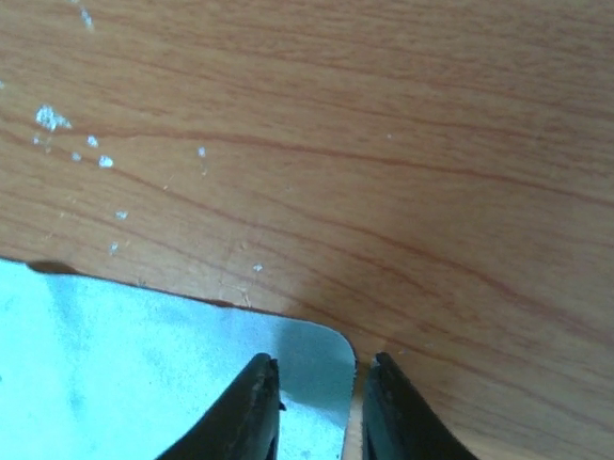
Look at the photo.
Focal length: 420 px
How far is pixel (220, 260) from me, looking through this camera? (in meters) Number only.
0.098
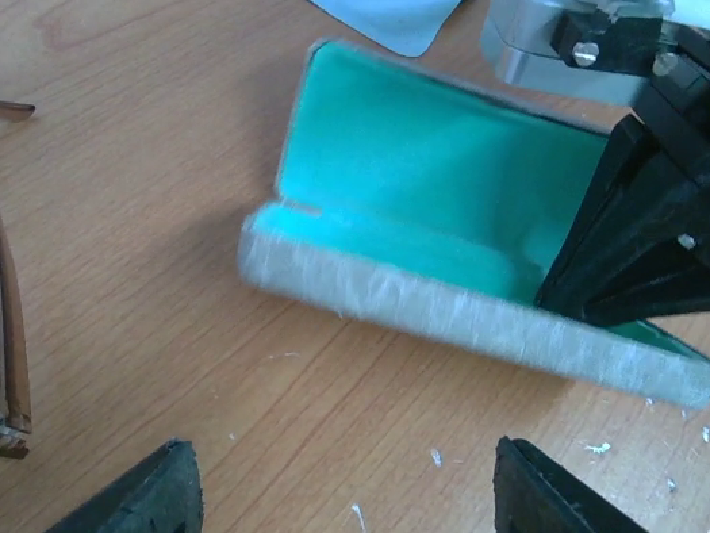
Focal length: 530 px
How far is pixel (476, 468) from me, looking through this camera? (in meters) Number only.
0.197
